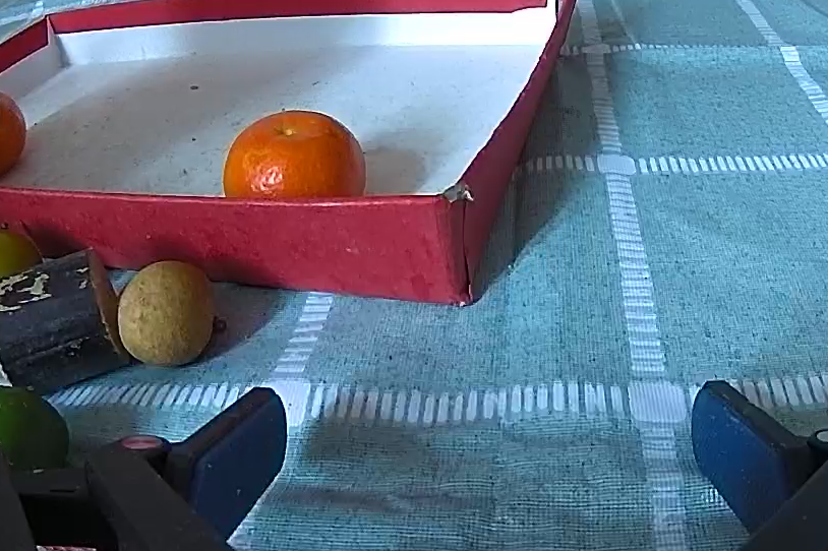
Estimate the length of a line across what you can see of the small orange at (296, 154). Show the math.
Physical size ≈ 4.2 cm
Opposite edges: (227, 154), (362, 154)
Size in pixels = 362 - 227 = 135 px
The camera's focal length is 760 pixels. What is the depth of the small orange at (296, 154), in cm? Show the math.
Depth = focal length · physical size / size in pixels = 760 · 4.2 / 135 = 23.6 cm
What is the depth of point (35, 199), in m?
0.21
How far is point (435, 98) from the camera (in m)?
0.31
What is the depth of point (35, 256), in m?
0.21
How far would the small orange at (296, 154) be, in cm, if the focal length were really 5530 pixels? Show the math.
Depth = focal length · physical size / size in pixels = 5530 · 4.2 / 135 = 172.0 cm
